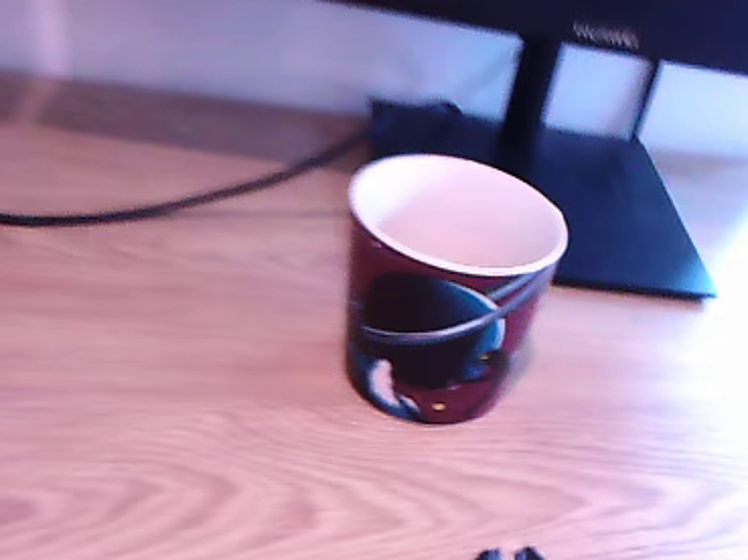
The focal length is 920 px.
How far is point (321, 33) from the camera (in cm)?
54.9
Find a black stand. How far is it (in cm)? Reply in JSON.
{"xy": [631, 244], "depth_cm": 50.8}
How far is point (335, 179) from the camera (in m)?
0.510
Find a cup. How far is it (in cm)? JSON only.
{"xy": [477, 236], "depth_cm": 38.9}
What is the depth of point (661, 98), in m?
0.617
